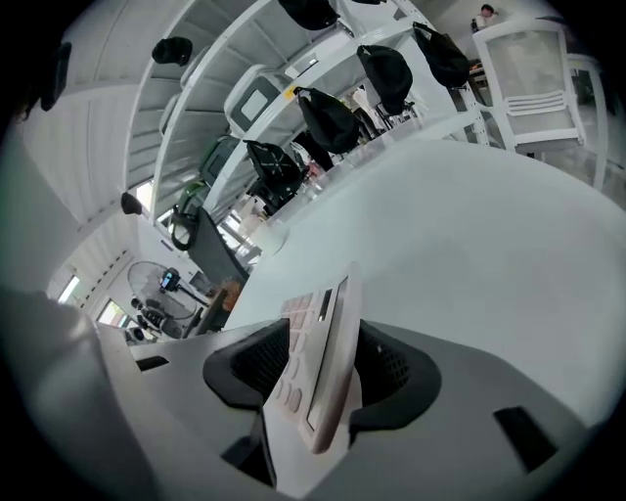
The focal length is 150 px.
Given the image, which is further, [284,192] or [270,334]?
[284,192]

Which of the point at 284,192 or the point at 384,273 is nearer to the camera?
the point at 384,273

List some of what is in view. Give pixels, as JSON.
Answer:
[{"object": "calculator", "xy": [322, 367]}]

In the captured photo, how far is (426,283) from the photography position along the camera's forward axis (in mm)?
102

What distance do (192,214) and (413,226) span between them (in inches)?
35.68

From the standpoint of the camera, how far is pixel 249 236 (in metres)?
0.41

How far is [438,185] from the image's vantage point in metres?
0.16

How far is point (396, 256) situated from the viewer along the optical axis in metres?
0.14

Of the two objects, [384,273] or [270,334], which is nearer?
[270,334]

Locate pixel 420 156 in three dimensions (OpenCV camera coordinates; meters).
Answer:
(0.213, -0.197, 0.245)

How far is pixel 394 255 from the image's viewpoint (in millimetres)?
143

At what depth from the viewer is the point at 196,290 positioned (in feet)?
10.28

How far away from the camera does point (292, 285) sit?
24.2cm

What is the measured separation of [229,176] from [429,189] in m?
0.74

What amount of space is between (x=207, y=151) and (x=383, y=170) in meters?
0.89

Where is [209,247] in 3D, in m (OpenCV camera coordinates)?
(-0.577, -0.015, 0.681)

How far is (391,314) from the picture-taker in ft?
0.35

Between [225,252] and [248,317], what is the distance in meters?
0.50
